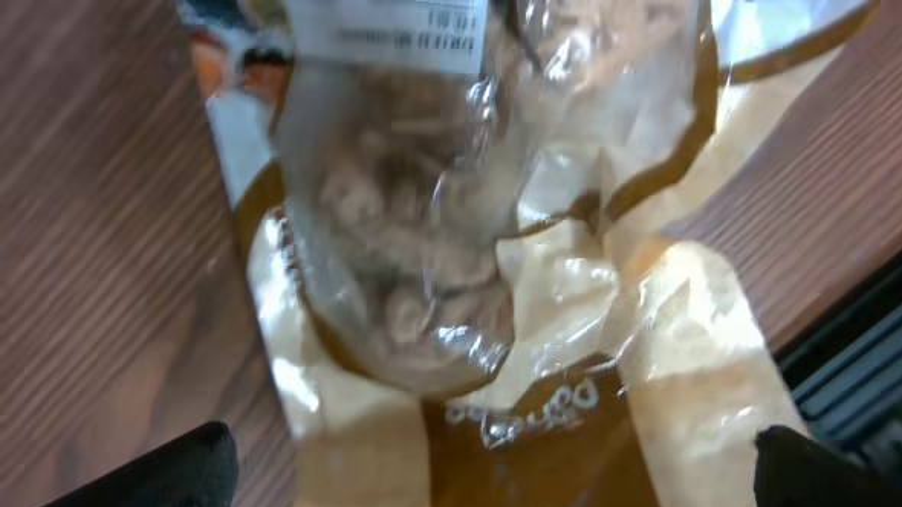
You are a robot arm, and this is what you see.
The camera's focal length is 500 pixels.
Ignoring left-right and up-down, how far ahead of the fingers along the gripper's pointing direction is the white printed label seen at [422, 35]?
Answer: 3.0 cm
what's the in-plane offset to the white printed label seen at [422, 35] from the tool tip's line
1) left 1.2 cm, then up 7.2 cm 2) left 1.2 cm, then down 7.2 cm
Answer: 1
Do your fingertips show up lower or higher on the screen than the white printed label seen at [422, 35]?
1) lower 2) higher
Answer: 1
